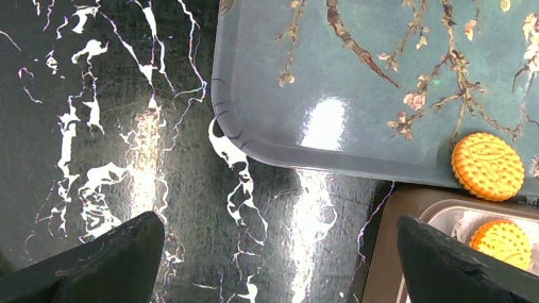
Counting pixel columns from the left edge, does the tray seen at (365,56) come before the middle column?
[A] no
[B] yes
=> A
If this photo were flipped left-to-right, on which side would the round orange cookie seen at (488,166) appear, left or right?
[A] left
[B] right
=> A
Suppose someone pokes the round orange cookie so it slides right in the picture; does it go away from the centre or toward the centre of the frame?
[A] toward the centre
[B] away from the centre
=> B
